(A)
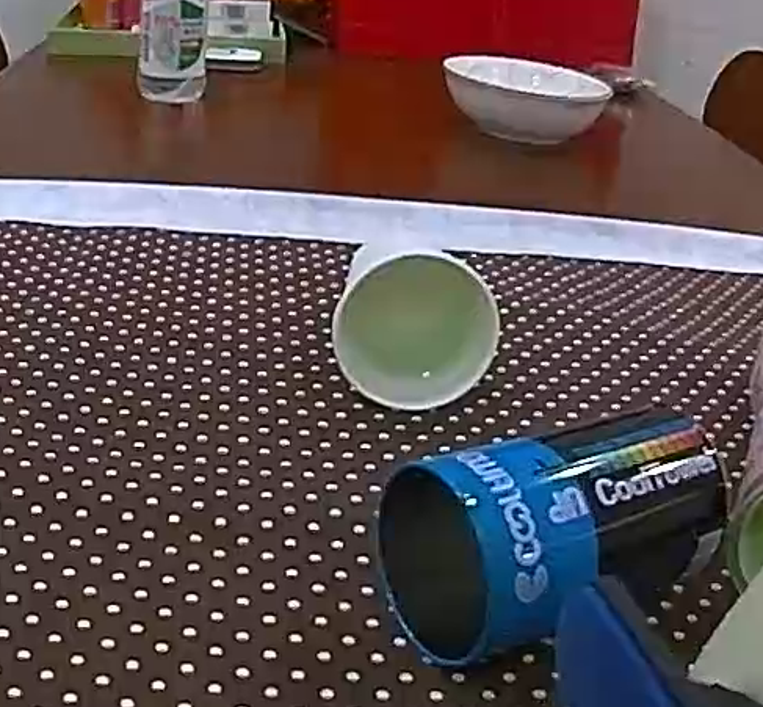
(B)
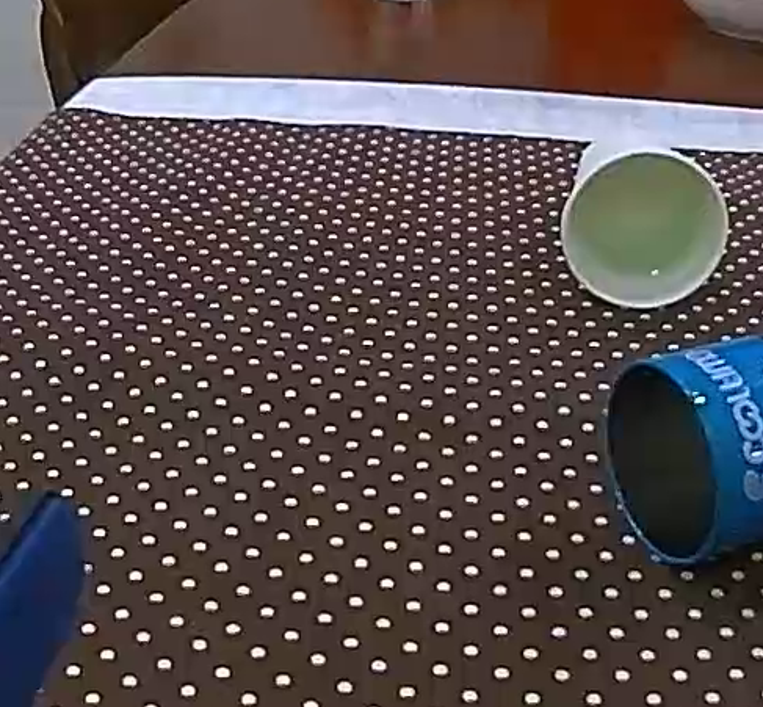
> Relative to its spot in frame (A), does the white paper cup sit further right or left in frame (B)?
right
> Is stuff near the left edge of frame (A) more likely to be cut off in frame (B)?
no
